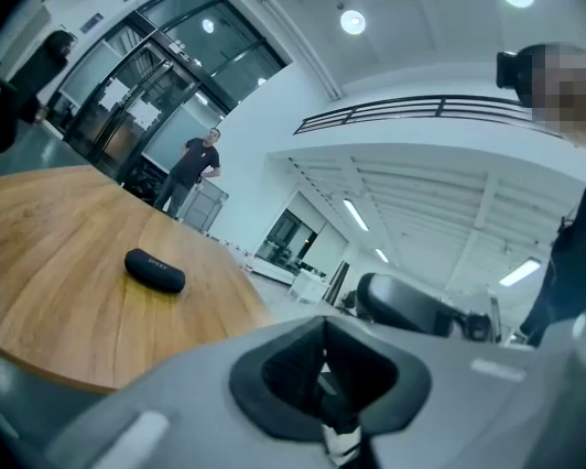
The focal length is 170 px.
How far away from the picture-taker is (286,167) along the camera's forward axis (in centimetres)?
347.1

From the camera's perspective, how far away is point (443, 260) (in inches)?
94.48

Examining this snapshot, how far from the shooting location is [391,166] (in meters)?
1.685

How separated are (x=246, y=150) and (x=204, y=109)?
1172 mm

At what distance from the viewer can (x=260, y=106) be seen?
2768mm

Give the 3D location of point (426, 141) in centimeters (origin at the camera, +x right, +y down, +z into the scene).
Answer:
(112.8, -82.3, 104.1)

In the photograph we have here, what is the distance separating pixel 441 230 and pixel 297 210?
3101 millimetres

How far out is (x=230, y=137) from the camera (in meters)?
2.768

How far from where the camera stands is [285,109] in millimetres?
2982

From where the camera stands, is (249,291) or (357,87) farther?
(357,87)

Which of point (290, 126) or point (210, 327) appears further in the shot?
point (290, 126)

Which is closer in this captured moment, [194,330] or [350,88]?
[194,330]

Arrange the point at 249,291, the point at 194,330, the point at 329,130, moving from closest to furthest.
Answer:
1. the point at 194,330
2. the point at 249,291
3. the point at 329,130

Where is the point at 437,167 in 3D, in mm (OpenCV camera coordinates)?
(1420, -681, 1214)

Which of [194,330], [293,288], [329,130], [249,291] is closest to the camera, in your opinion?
[194,330]

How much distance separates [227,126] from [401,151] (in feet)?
9.485

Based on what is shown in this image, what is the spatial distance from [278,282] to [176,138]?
3.787 m

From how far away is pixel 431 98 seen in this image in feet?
3.945

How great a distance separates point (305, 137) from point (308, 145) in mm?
403

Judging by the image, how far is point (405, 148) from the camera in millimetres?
1223

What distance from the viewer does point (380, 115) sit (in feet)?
5.577

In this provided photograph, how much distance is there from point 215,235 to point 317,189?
2475mm

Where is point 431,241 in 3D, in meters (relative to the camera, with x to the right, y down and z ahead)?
(2.381, 0.127, 2.291)
